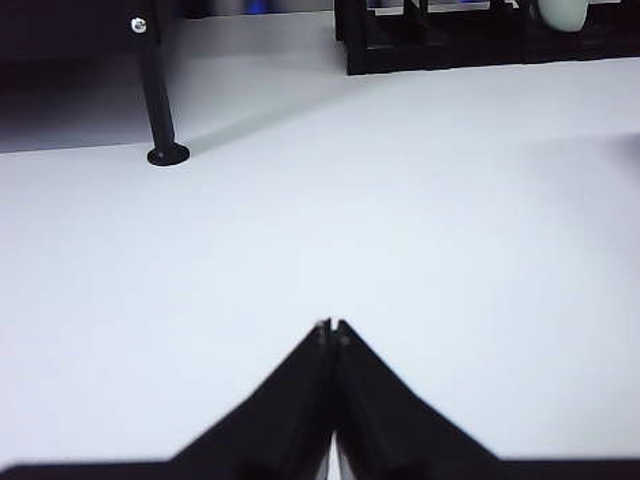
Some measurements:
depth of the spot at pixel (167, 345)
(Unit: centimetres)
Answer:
27.9 cm.
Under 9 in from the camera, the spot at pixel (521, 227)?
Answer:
No.
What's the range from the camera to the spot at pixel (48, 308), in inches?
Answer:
11.9 in.
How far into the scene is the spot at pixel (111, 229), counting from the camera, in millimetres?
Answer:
355 mm.
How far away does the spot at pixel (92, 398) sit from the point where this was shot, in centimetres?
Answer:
25.7 cm.
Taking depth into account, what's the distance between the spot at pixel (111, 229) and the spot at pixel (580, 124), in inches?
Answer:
13.1 in.
